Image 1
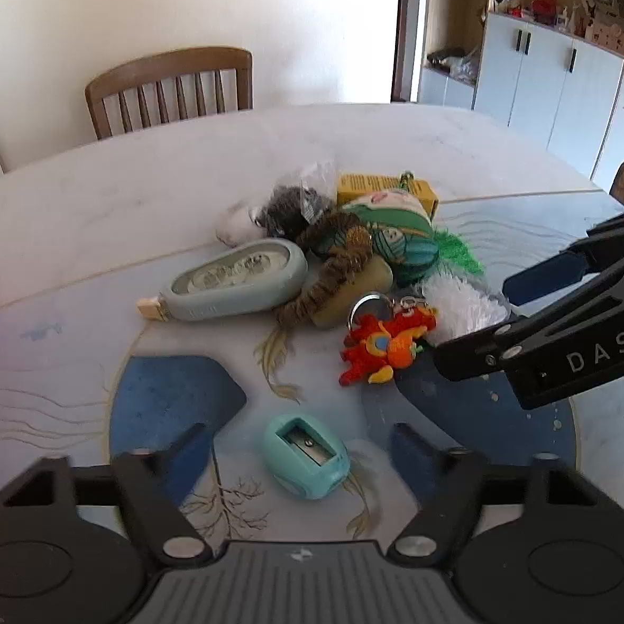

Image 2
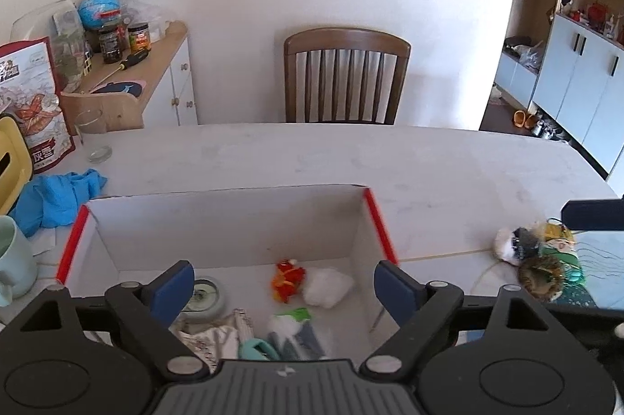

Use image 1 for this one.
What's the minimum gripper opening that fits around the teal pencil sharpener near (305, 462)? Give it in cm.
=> I'd say 3.8 centimeters.
